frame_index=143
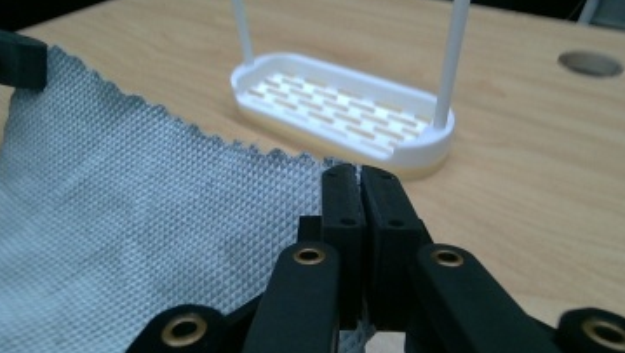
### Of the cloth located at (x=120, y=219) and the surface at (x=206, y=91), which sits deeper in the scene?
surface at (x=206, y=91)

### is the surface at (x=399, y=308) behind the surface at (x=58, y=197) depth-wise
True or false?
False

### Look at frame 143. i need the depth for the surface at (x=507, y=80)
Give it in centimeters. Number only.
30.4

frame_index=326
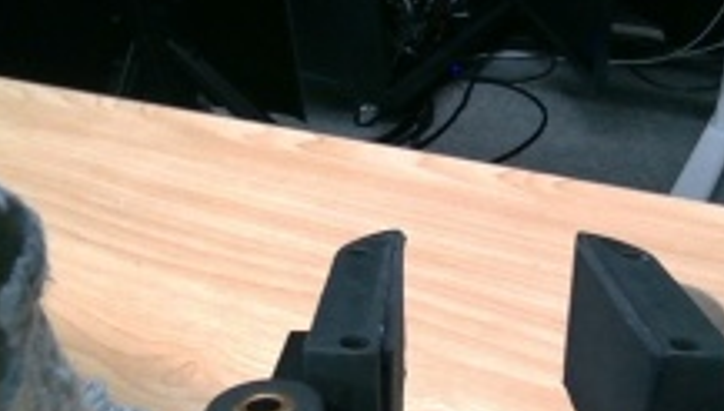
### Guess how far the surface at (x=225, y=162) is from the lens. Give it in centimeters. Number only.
42.3

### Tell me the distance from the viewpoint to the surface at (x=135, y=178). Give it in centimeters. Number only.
42.4

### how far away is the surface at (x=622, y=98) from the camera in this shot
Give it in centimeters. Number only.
166.6

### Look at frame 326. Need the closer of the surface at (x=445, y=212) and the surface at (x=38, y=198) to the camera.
surface at (x=445, y=212)

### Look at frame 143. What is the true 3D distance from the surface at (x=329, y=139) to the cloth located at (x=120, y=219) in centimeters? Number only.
12.3

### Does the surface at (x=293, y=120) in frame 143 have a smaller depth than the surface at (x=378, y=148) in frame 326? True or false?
True

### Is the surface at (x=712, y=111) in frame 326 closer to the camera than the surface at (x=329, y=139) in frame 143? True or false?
False

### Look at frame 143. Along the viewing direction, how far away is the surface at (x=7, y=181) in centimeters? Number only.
20.0

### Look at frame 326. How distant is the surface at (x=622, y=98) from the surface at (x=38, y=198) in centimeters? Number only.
149.2

